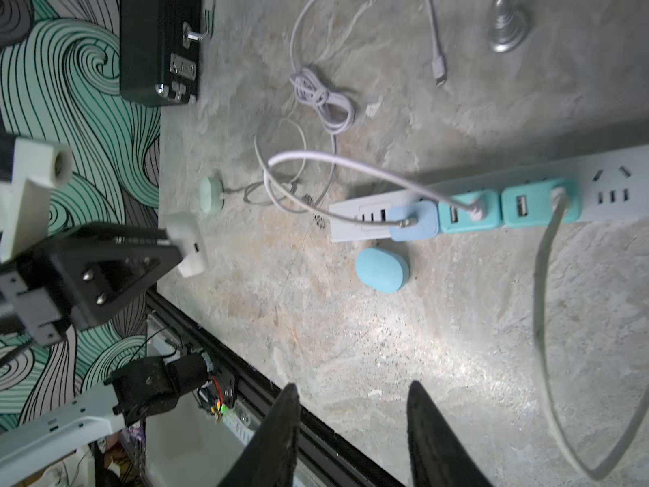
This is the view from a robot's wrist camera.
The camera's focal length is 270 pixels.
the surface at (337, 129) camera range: 33.6 centimetres.
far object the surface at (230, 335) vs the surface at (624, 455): The surface at (230, 335).
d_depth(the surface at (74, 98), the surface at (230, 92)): 11.4 centimetres.
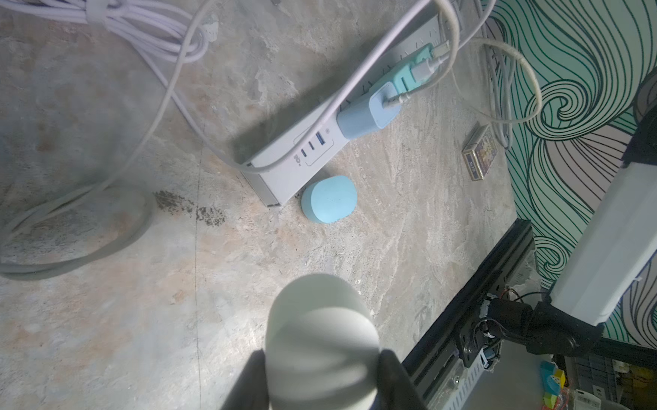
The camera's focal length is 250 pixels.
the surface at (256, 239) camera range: 22.5 centimetres.
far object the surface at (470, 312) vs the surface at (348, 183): The surface at (470, 312).
